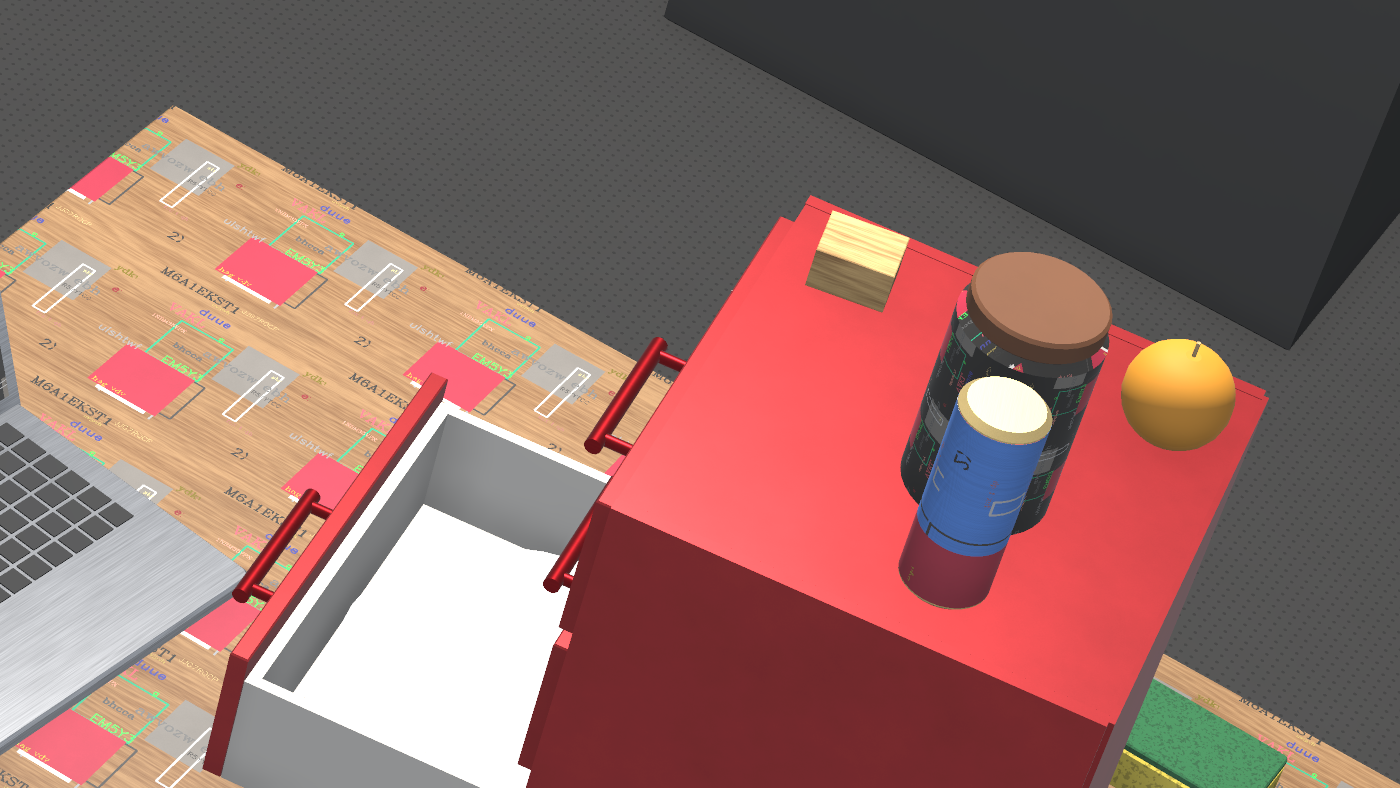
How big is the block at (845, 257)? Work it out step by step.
Physical size ≈ 4.9 cm
Endpoints: (817, 247), (896, 275)
Size in pixels = sqrt((896 - 817)^2 + (275 - 247)^2) = 84 px
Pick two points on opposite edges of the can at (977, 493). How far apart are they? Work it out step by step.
Physical size ≈ 5.2 cm
Endpoints: (929, 476), (1019, 509)
Size in pixels = sqrt((1019 - 929)^2 + (509 - 476)^2) = 96 px
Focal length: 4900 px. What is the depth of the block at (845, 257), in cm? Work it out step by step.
Distance from the camera = focal length * physical size / size in pixels = 4900 * 4.9 / 84 = 285.8 cm
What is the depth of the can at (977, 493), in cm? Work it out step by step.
Distance from the camera = focal length * physical size / size in pixels = 4900 * 5.2 / 96 = 265.4 cm
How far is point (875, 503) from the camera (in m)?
2.772
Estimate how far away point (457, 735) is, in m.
3.032
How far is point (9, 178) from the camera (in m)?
4.400
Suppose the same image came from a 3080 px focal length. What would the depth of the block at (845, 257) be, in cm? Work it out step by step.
Distance from the camera = focal length * physical size / size in pixels = 3080 * 4.9 / 84 = 179.7 cm
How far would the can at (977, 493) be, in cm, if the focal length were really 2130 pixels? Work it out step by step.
Distance from the camera = focal length * physical size / size in pixels = 2130 * 5.2 / 96 = 115.4 cm
